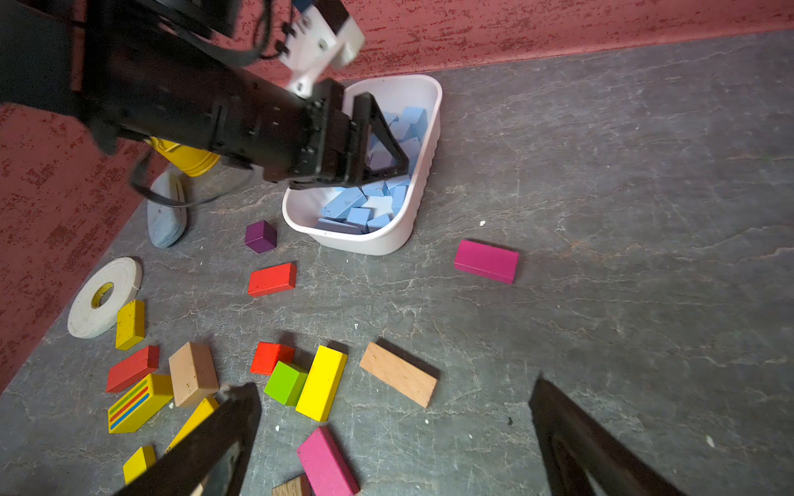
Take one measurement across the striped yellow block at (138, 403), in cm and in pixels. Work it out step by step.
Real size ~ 3.9 cm
Opposite edges: (127, 391), (151, 417)
Apparent size = sqrt((151 - 127)**2 + (417 - 391)**2) = 35 px
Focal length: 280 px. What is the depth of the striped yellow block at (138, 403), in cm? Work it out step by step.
Distance = focal length * real size / apparent size = 280 * 3.9 / 35 = 31.2 cm
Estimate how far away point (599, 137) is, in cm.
33.3
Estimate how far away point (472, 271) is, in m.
0.295
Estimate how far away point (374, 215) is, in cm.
37.3
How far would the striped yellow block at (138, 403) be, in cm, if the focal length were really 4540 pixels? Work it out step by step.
Distance = focal length * real size / apparent size = 4540 * 3.9 / 35 = 505.9 cm
